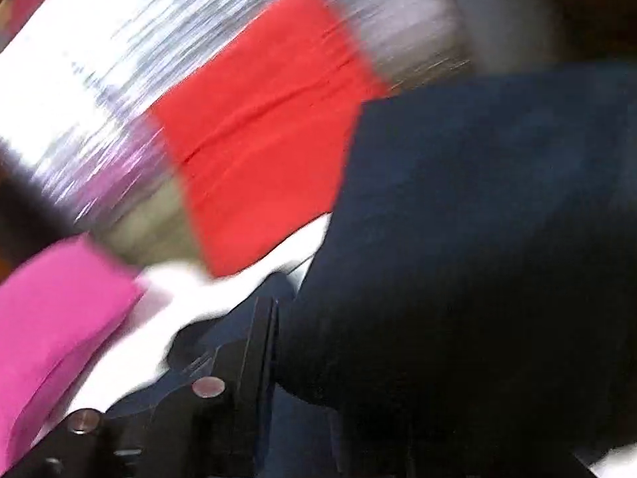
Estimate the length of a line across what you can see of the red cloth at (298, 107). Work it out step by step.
Physical size ≈ 39.7 cm
Opposite edges: (183, 188), (366, 61)
Size in pixels = sqrt((366 - 183)^2 + (188 - 61)^2) = 223 px
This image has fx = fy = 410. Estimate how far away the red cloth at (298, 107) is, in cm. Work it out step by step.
Distance = focal length * physical size / size in pixels = 410 * 39.7 / 223 = 73.0 cm
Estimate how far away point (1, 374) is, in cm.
42.2
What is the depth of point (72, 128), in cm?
82.6
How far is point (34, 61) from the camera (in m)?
0.740
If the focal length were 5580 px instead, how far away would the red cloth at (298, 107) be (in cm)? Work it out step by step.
Distance = focal length * physical size / size in pixels = 5580 * 39.7 / 223 = 993.4 cm
